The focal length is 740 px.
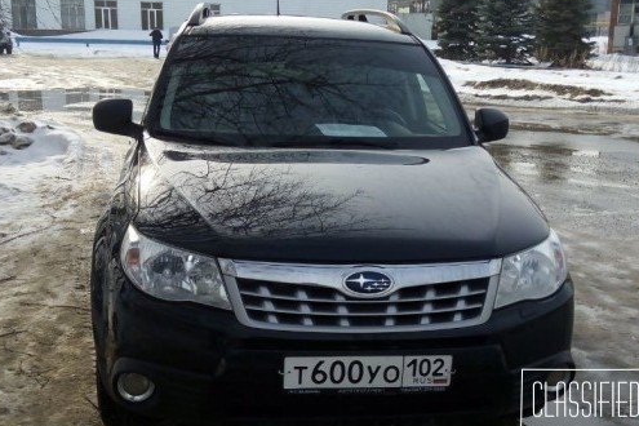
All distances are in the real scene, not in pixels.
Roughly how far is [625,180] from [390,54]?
592 centimetres

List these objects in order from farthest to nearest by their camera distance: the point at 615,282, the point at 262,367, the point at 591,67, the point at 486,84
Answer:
the point at 591,67
the point at 486,84
the point at 615,282
the point at 262,367

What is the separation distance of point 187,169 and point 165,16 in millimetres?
61646

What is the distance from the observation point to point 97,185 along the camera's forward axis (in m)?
7.73

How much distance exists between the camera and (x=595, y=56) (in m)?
38.3

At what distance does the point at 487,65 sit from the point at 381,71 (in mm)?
33967

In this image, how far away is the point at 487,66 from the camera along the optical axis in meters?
34.4

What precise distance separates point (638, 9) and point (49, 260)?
50332 mm

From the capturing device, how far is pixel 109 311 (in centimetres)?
260

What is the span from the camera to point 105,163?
29.3ft

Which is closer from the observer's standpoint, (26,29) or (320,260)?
(320,260)

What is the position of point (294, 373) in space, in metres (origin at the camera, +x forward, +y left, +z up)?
(2.41, 0.08, -0.52)

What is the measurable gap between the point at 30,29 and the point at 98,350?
207 feet

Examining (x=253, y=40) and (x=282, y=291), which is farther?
(x=253, y=40)

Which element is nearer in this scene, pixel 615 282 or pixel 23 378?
pixel 23 378

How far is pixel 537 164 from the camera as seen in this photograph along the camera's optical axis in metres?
10.0

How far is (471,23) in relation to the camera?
130 ft

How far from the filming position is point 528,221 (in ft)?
9.38

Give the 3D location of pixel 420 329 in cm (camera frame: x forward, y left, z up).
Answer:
(244, -33, -39)

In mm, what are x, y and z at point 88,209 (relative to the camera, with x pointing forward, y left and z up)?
(6719, 2090, 29)

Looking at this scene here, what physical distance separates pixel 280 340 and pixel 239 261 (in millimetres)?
293

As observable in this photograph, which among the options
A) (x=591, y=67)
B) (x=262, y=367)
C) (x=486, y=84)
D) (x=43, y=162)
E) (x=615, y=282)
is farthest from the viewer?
(x=591, y=67)

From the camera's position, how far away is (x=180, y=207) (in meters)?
2.73
